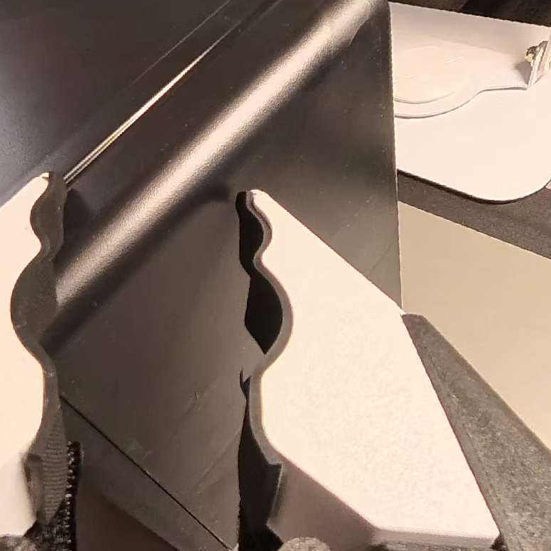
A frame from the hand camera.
How far into the scene is pixel (37,110), counting from the camera, in cm?
16.5 centimetres
Tell me the distance from the viewpoint to the white sign stand located at (512,115). I need it in cm.
42.1 centimetres
Please tell me the depth of pixel (420,194) as seen from the camera. I need it in cm.
40.1 centimetres
Please report the distance between the lens and pixel (237,317). I need it in cm.
18.3 centimetres
how far away is pixel (369,327) from the white sign stand located at (512,115)
I need it in cm.
37.0 centimetres
distance from camera to pixel (163,110), in cm?
15.3 centimetres
depth of pixel (521,31)
I need it in cm.
46.7 centimetres
Estimate how far from the lens pixel (369,327) is. I need it in cm.
9.7 centimetres
